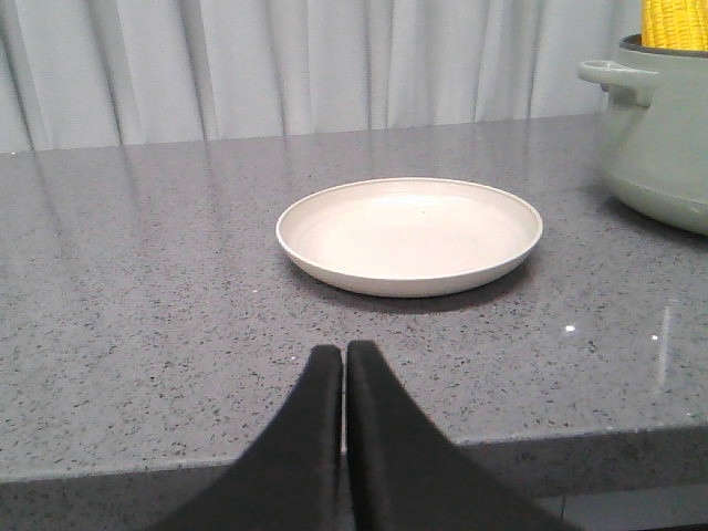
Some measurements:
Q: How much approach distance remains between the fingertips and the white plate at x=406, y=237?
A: 31 cm
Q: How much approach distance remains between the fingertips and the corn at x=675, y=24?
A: 35 cm
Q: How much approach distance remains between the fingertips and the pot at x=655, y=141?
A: 29 cm
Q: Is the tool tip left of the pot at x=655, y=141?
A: yes
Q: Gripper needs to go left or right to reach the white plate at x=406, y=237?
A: right
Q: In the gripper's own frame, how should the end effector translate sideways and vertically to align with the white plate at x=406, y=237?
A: right: 6 cm / down: 8 cm
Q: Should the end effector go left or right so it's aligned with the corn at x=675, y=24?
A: right
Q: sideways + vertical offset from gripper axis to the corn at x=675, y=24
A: right: 27 cm / up: 7 cm
